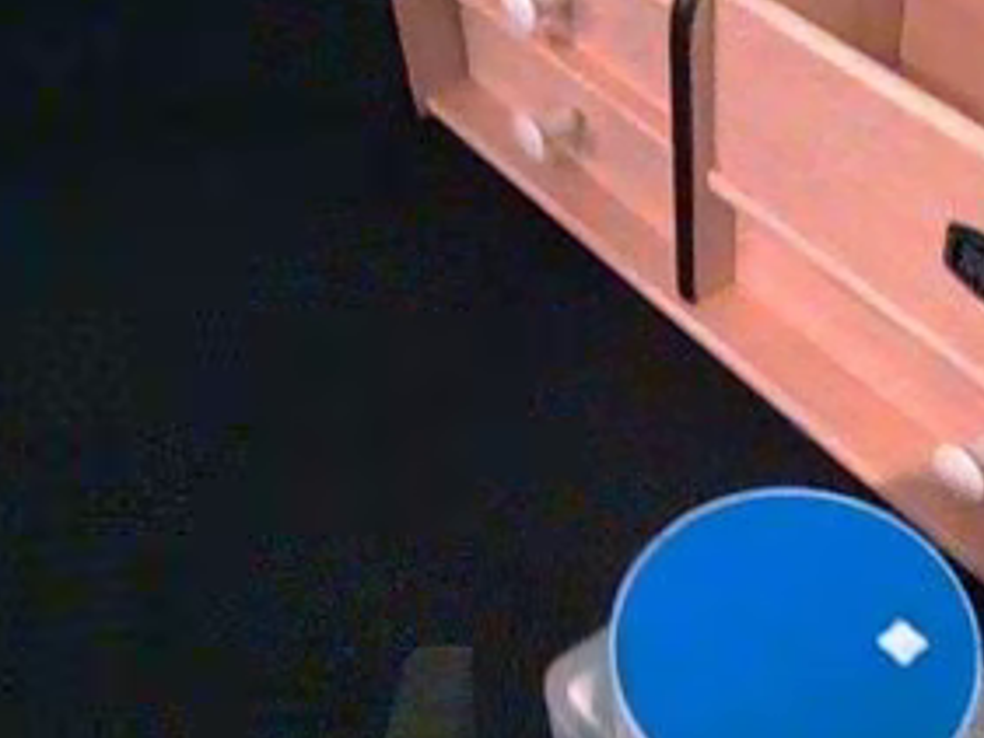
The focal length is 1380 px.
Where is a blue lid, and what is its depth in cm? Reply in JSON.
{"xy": [793, 638], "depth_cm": 19.9}
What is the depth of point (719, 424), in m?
0.302
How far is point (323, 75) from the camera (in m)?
0.396
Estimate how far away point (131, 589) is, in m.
0.274
